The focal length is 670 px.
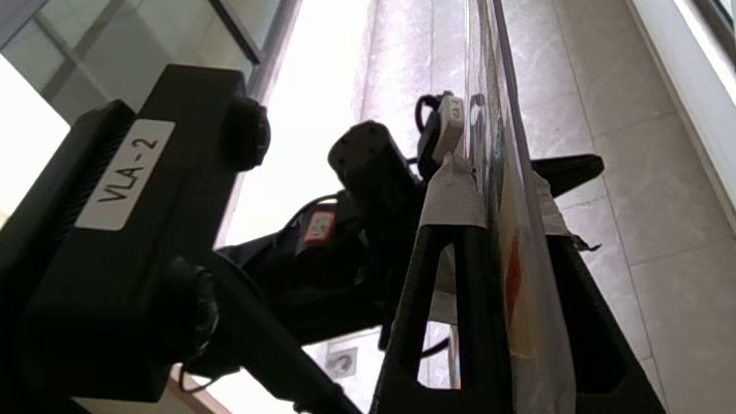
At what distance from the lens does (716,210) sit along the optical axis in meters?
1.81

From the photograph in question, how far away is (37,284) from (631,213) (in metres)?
2.06

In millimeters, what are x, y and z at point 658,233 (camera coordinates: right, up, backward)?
(848, -77, -1879)

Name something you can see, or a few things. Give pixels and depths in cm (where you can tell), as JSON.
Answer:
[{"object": "card", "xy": [491, 74]}, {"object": "tiled floor", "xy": [676, 247], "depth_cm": 181.1}]

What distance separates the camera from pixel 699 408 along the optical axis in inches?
57.98

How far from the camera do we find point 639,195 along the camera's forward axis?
202.1 cm

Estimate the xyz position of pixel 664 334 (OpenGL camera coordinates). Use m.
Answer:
(0.761, -0.328, -1.652)

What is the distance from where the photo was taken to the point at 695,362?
1.55 metres

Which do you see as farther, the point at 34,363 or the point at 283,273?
the point at 283,273

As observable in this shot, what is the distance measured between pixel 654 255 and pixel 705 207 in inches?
8.14

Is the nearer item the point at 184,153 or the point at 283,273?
the point at 184,153

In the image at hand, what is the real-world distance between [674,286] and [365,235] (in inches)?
58.17

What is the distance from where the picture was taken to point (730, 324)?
156.6cm

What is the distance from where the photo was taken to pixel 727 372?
1493mm

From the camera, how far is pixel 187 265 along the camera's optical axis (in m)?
0.13

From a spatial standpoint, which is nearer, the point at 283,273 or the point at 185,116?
the point at 185,116

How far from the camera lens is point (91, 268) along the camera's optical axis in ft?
0.41

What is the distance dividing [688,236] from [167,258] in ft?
6.34
